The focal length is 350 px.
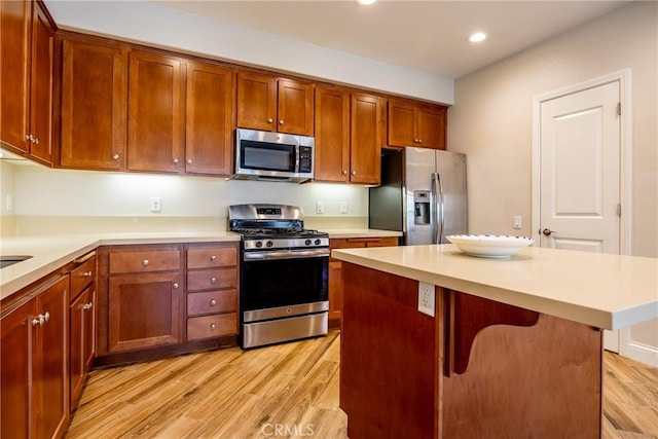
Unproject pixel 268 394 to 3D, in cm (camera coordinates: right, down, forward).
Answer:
(-35, 103, 204)

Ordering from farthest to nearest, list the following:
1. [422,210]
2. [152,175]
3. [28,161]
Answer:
[422,210]
[152,175]
[28,161]

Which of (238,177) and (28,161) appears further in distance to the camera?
(238,177)

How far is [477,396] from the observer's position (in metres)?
1.20

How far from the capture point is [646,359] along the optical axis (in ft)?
7.91

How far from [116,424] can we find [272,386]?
32.2 inches

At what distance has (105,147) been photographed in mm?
2523

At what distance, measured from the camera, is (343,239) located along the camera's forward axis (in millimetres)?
3107

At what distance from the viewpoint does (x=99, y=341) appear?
2.26m

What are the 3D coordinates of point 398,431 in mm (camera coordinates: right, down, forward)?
(250, 762, 1249)

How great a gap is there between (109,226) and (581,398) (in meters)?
3.19

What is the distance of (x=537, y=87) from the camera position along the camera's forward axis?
3109mm

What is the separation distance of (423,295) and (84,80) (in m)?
2.72

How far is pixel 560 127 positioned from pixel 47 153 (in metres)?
3.87

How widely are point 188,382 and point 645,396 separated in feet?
8.87

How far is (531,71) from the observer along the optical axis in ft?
10.4

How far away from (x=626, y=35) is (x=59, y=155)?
4119mm

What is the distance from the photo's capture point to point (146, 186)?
9.52ft

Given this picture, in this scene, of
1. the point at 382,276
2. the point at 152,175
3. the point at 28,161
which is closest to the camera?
the point at 382,276

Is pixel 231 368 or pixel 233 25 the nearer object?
pixel 231 368

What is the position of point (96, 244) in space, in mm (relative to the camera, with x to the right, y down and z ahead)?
(-1440, 153, 2148)

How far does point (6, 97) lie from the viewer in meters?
1.65

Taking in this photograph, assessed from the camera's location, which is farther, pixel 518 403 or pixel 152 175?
pixel 152 175
